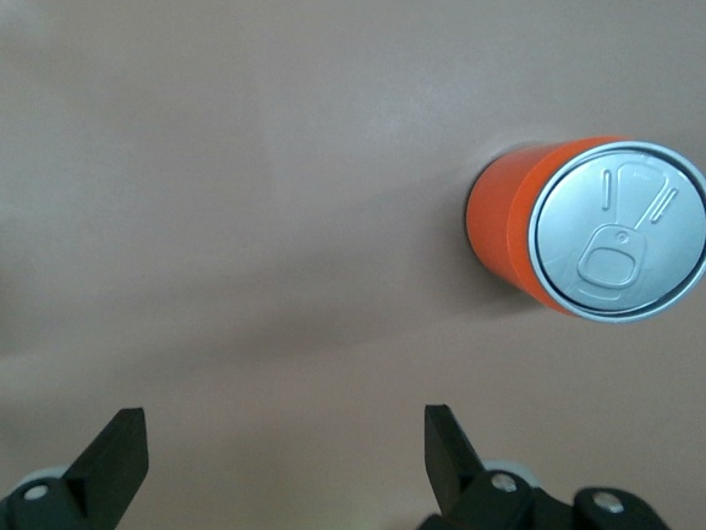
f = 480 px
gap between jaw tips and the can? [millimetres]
370

